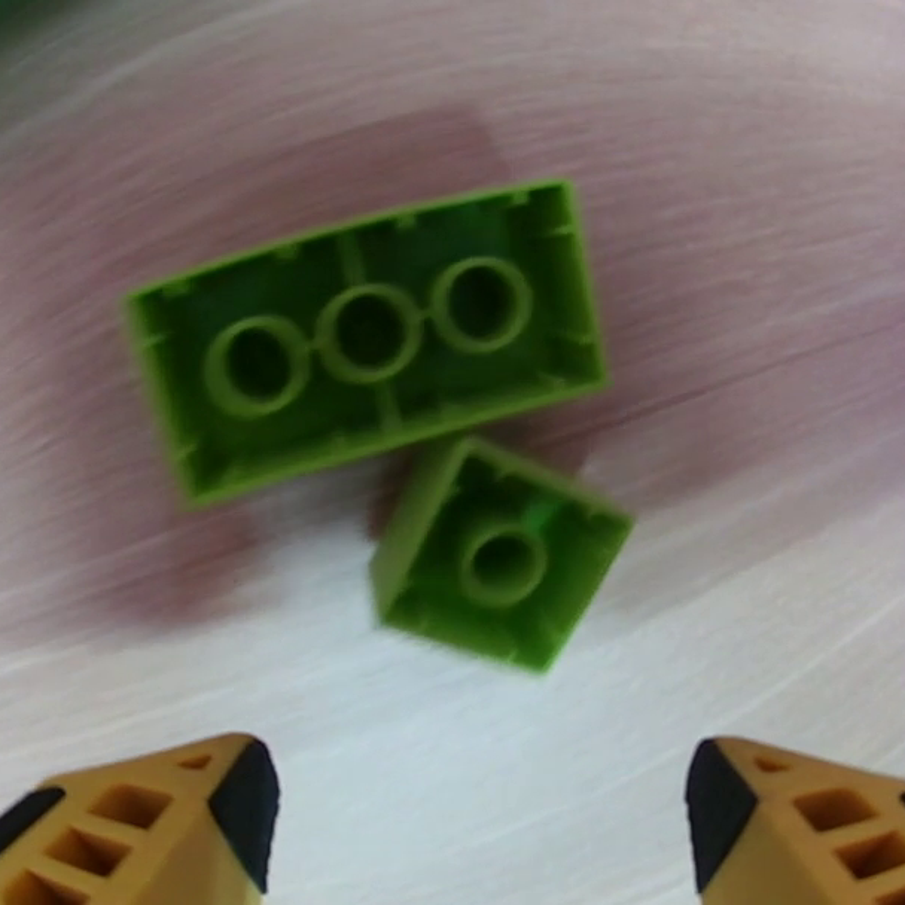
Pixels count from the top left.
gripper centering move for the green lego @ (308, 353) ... left: 2.5 cm, up: 6.0 cm
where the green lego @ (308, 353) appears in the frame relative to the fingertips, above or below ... above
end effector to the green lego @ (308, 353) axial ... 2.3 cm
